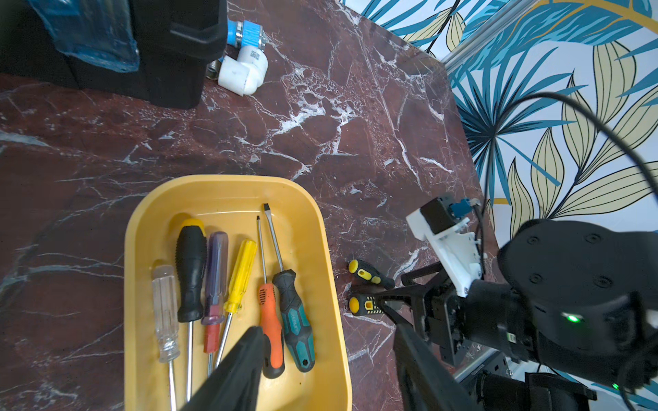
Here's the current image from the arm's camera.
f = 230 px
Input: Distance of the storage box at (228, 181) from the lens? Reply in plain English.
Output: The storage box at (228, 181) lies at roughly 8.2 inches from the camera.
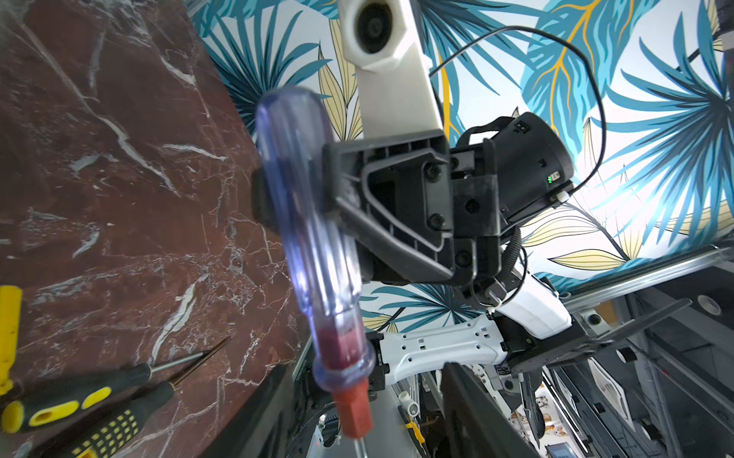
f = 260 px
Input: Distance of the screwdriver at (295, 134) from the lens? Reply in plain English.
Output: The screwdriver at (295, 134) lies at roughly 2.5 inches from the camera.
